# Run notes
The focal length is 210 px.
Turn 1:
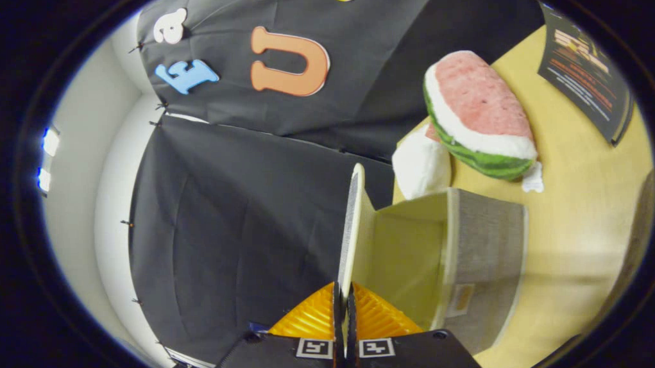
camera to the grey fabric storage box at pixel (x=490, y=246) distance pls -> roughly 154 mm
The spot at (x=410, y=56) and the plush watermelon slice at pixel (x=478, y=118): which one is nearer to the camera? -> the plush watermelon slice at pixel (x=478, y=118)
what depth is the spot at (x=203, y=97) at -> roughly 841 mm
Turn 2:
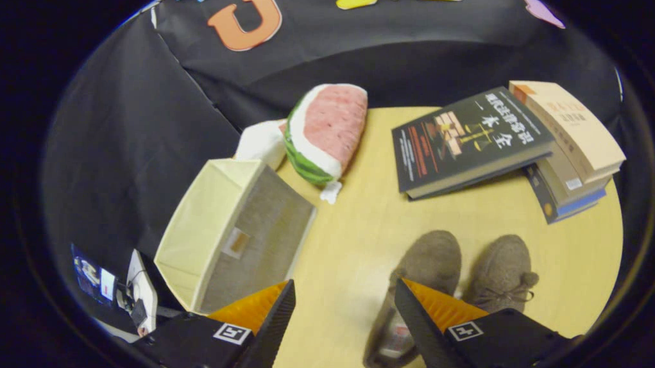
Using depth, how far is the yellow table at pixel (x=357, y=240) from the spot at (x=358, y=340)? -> roughly 190 mm
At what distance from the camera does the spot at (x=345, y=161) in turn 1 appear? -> roughly 1011 mm
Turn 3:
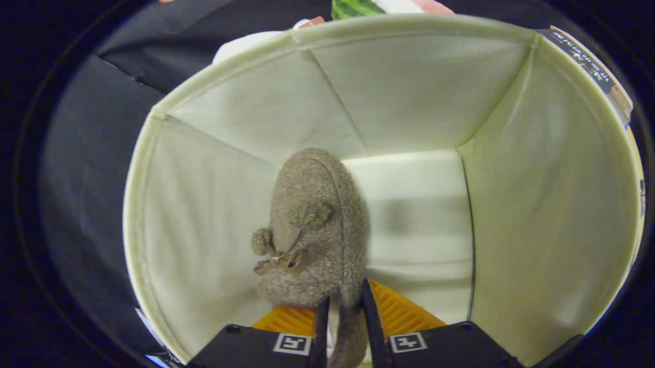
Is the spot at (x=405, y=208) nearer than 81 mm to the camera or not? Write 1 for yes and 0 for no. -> 0
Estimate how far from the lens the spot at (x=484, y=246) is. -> roughly 124 mm
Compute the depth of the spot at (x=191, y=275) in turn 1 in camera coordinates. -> roughly 862 mm
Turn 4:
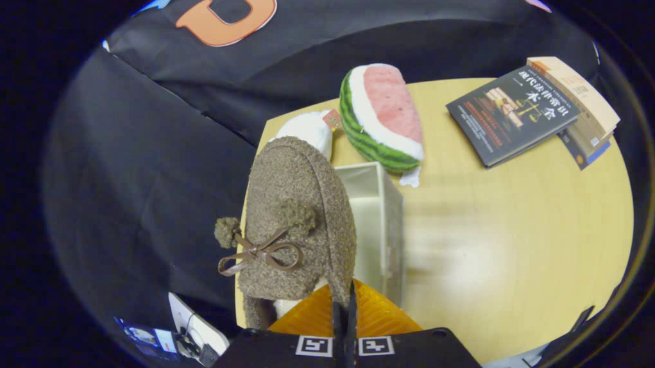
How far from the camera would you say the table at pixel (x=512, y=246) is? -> roughly 231 mm
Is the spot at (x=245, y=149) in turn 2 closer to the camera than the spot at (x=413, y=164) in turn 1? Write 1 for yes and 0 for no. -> 0
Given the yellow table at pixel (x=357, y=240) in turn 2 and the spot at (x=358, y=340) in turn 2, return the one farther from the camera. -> the yellow table at pixel (x=357, y=240) in turn 2
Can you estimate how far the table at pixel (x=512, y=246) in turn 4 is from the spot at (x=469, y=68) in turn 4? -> roughly 607 mm
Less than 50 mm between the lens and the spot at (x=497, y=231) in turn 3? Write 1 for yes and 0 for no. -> 0
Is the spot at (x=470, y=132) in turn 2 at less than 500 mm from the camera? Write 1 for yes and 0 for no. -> 1
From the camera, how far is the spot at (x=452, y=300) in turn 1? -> roughly 132 mm
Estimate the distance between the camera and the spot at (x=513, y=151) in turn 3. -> roughly 82 mm
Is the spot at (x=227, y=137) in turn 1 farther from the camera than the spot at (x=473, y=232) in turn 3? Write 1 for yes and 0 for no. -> 1
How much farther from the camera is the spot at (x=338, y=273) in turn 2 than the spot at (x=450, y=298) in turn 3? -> 162 mm
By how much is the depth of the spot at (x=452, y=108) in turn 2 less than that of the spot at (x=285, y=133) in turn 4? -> 118 mm
